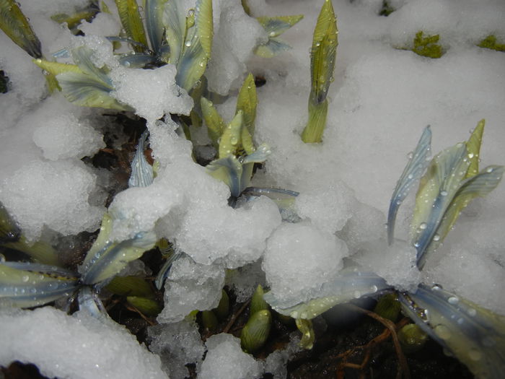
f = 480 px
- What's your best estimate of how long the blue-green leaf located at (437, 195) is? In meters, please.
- 0.043m
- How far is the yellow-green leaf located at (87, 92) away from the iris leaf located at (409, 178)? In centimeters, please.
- 12.0cm
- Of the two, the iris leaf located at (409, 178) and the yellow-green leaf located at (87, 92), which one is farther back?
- The yellow-green leaf
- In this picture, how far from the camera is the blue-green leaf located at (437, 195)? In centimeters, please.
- 16.0cm
